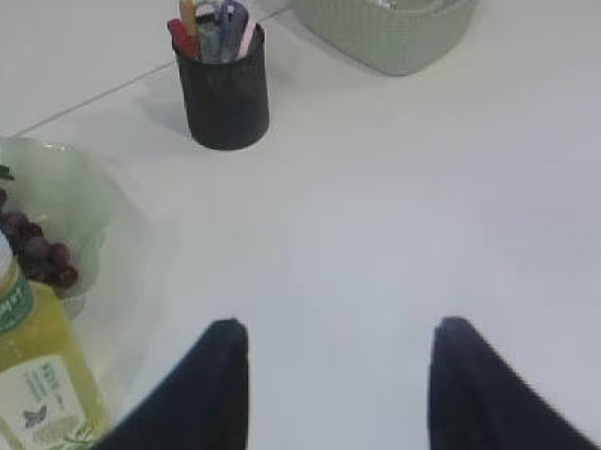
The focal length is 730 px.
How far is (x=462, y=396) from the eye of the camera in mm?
96

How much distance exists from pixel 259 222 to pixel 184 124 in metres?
0.15

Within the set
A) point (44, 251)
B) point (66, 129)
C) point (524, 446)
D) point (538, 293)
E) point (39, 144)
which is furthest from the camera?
point (66, 129)

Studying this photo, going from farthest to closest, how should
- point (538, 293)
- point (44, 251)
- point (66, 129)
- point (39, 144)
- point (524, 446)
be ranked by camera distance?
1. point (66, 129)
2. point (39, 144)
3. point (538, 293)
4. point (44, 251)
5. point (524, 446)

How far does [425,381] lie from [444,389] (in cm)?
44.9

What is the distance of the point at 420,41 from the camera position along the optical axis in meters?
0.73

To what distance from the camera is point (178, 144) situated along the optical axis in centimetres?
71.2

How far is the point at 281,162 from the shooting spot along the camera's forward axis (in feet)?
2.27

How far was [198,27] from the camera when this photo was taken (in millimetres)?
653

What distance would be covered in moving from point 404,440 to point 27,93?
516mm

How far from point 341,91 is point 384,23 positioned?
0.09 m

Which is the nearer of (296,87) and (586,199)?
(586,199)

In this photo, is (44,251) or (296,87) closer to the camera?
(44,251)

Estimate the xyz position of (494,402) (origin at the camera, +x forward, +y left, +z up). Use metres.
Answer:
(0.091, -0.024, -0.022)

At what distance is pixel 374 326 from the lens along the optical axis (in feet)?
1.88

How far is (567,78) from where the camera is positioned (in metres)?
0.76

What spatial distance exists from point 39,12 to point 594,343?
2.262ft

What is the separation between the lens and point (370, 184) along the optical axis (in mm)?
669

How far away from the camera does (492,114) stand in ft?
2.38

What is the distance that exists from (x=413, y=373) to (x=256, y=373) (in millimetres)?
115

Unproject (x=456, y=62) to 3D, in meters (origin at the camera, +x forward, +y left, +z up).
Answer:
(0.782, -0.169, 0.176)

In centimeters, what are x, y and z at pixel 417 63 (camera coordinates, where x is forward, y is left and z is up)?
(76.2, -12.4, 17.0)

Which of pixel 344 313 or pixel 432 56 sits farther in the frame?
pixel 432 56
